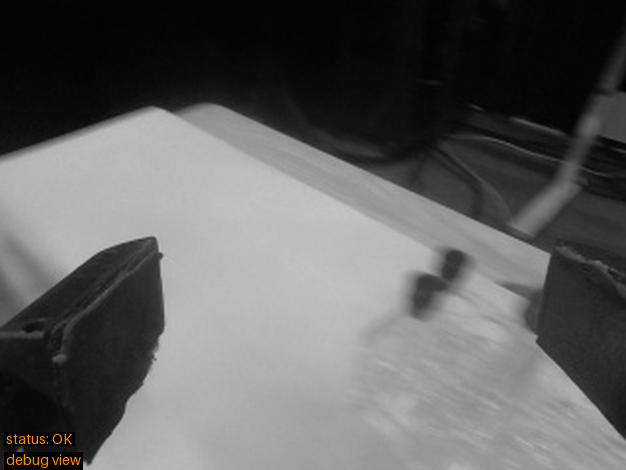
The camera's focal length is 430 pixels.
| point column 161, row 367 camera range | 29.5 cm |
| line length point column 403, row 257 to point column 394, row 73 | 120.9 cm |
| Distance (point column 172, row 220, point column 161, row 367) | 17.2 cm |
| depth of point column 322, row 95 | 157.3 cm |
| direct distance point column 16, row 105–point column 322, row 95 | 95.8 cm |
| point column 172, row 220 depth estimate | 42.4 cm |
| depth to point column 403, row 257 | 38.6 cm |
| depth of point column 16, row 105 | 102.0 cm |
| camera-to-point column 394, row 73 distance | 143.7 cm |
